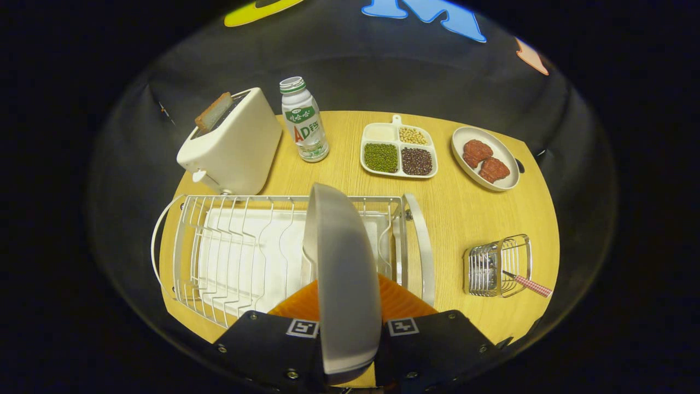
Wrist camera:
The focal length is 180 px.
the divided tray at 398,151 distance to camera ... 0.340 m.
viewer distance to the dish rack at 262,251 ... 0.263 m.
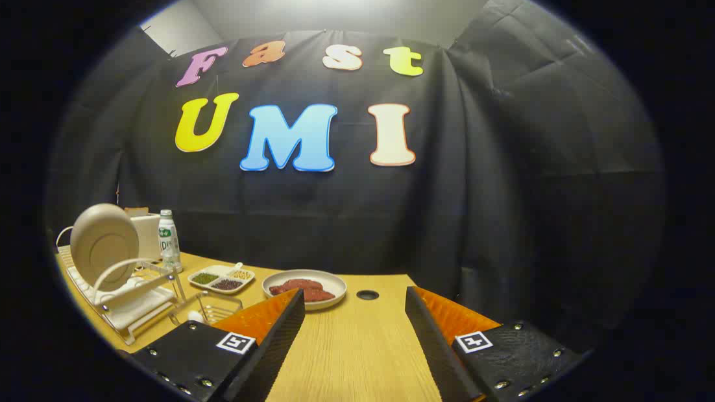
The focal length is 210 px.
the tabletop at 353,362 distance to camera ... 0.208 m.
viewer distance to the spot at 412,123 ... 0.757 m.
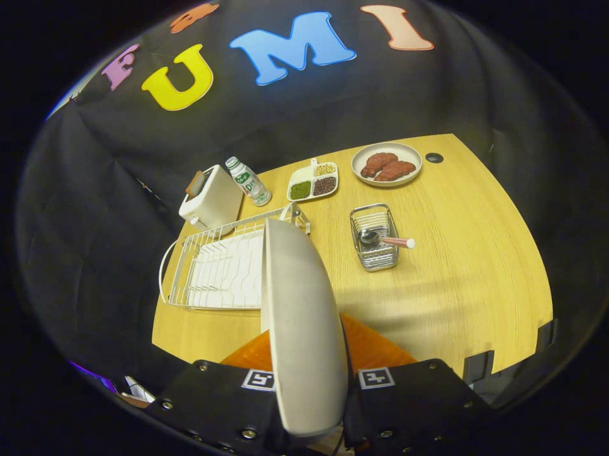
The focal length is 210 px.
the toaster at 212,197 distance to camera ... 0.564 m.
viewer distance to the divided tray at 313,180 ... 0.615 m.
